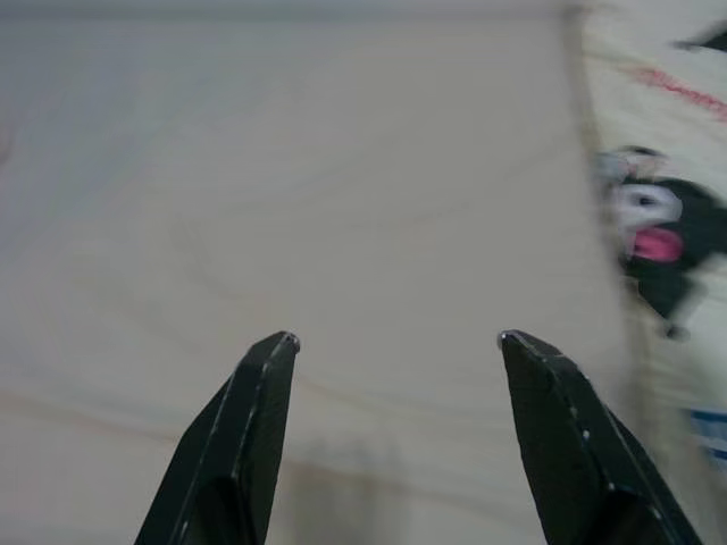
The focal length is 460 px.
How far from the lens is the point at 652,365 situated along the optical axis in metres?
0.414

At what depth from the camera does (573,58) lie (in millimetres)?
735

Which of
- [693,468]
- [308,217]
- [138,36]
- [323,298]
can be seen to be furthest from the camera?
[138,36]

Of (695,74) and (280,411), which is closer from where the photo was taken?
(280,411)

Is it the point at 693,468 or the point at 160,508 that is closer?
the point at 160,508

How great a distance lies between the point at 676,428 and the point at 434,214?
1.068 feet

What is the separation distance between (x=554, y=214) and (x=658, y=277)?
0.142 m

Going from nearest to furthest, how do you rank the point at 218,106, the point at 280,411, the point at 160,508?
the point at 160,508 < the point at 280,411 < the point at 218,106

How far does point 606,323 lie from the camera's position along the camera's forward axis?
0.464m

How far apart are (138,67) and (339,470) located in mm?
807

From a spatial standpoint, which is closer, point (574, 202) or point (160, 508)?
point (160, 508)

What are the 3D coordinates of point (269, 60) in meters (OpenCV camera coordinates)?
(-0.171, -0.382, 0.820)

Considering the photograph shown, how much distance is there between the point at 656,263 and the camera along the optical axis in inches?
17.98

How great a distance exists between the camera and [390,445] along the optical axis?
0.408 metres

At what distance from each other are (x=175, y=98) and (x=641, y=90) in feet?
2.359

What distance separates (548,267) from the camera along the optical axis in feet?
1.671

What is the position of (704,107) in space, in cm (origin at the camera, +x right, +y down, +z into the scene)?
(42.7, -21.4, 58.4)

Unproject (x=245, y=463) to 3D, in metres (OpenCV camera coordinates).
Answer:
(-0.018, 0.029, 0.071)

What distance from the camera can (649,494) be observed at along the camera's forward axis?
6.6 cm

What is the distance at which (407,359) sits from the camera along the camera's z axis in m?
0.456

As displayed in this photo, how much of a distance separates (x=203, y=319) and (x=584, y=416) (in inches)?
18.61

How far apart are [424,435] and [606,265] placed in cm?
27.6

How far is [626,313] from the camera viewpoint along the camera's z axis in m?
0.468
